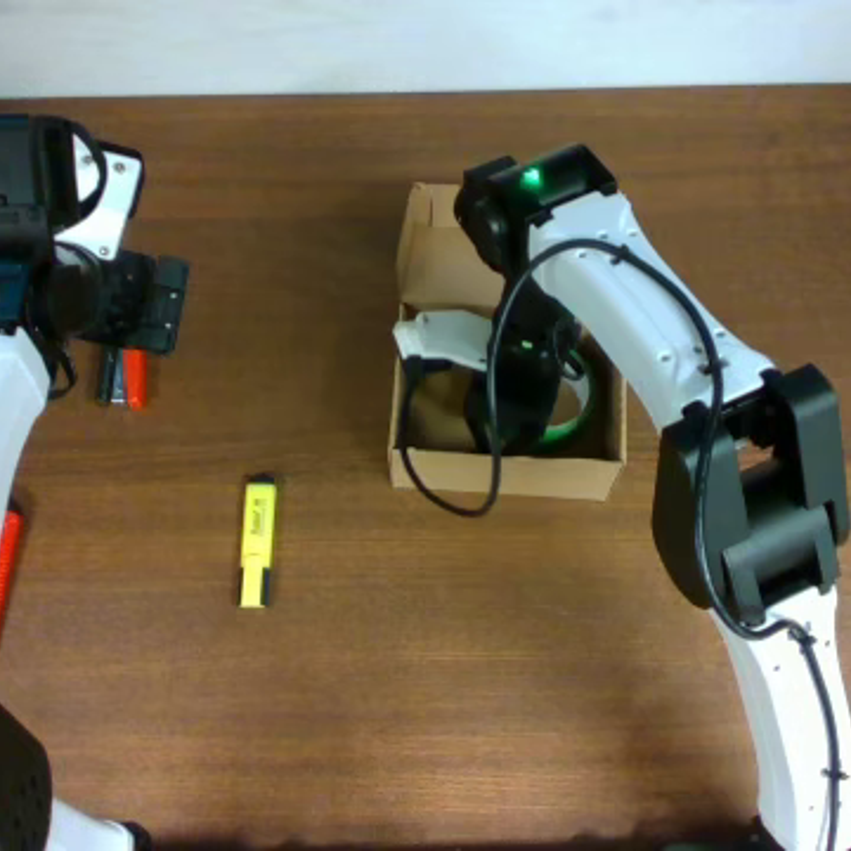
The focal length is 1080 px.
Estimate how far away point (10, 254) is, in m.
0.542
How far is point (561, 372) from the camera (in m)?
0.831
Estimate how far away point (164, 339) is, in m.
0.745
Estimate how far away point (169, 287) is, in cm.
74.5
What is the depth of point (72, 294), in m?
0.578
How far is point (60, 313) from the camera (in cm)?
55.8
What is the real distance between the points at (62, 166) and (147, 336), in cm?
15.8
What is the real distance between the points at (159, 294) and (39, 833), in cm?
37.4
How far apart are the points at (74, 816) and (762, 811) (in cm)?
43.0
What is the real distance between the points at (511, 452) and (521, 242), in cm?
21.8
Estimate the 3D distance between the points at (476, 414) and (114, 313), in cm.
27.4
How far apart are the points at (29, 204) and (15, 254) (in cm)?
5.5
